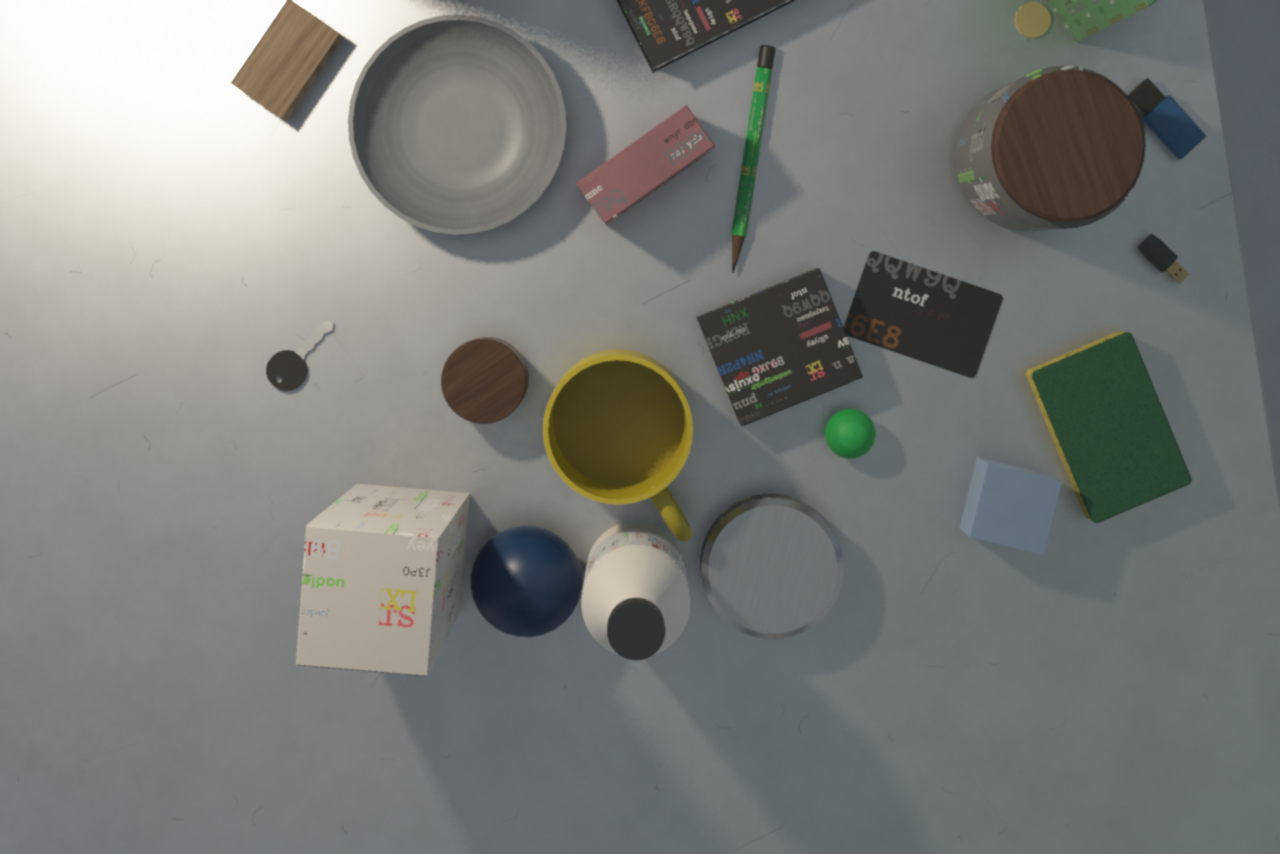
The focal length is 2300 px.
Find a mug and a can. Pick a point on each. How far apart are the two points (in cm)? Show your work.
Mug: at (621, 432), depth ≈ 139.3 cm
Can: at (771, 566), depth ≈ 136.8 cm
Difference in the image plane ≈ 12.0 cm
Depth difference = 139.3 - 136.8 = 2.5 cm
Distance = √(difference in the image plane² + depth difference²) = √(12.0² + 2.5²) = 12.3 cm
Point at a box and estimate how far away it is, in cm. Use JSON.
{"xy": [382, 580], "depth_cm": 118.2}
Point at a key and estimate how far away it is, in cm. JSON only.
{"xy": [294, 362], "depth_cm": 139.0}
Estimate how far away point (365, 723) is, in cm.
141.0
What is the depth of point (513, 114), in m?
1.379
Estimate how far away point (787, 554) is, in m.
1.368
